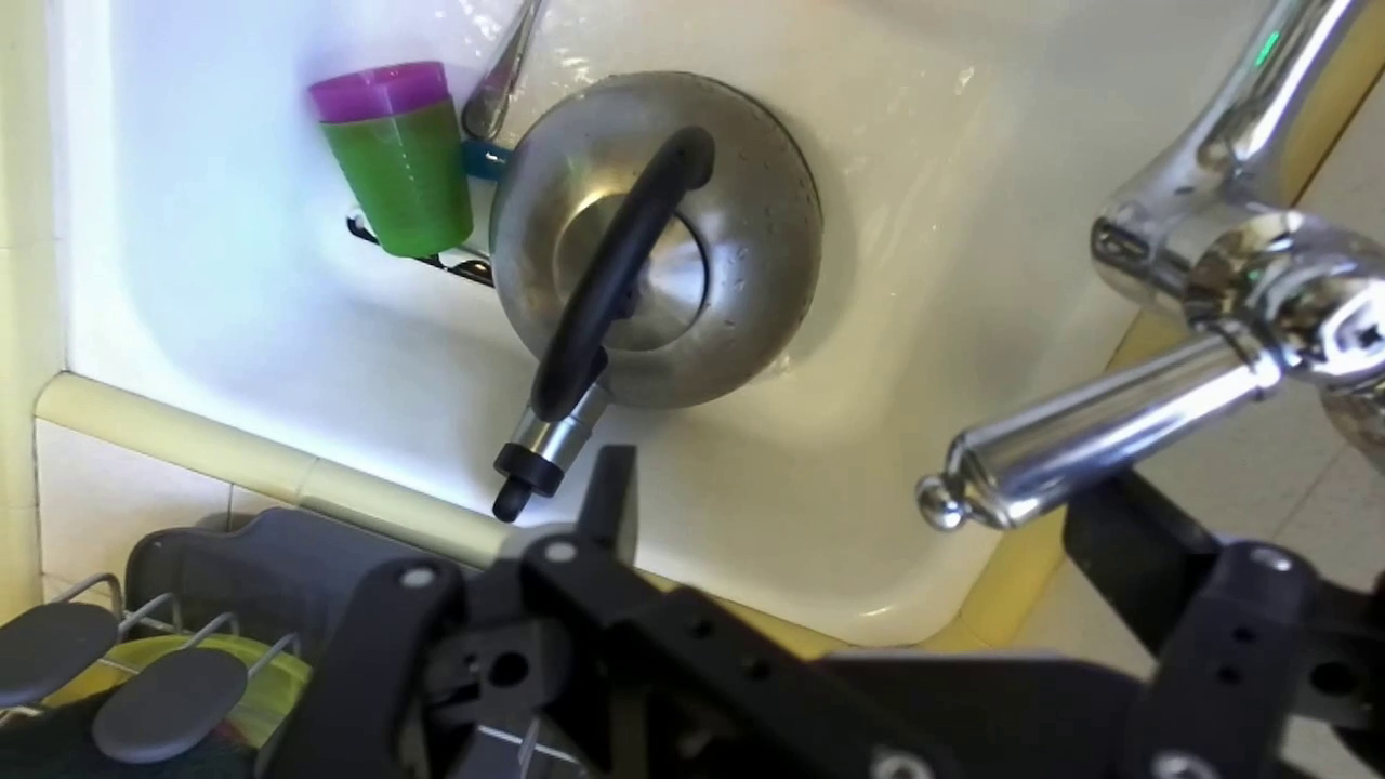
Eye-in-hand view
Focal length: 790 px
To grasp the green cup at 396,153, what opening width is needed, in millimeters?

~62 mm

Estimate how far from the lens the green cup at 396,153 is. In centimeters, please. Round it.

~45 cm

